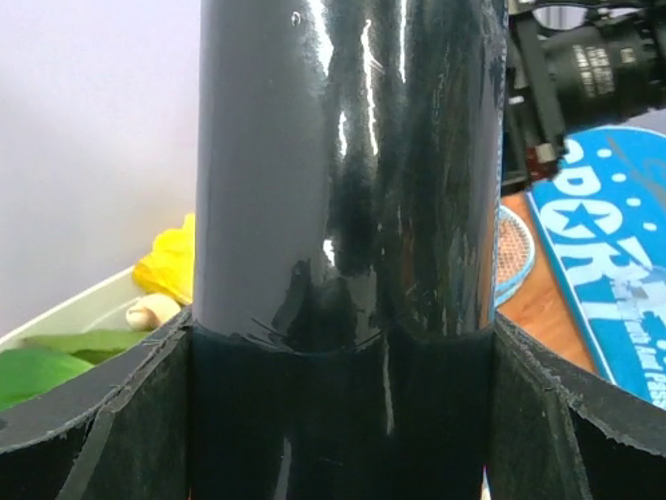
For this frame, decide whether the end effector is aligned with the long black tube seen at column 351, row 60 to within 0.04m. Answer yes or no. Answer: no
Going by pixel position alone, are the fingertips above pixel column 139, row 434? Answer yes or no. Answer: yes
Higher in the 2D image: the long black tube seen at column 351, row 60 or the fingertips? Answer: the long black tube seen at column 351, row 60
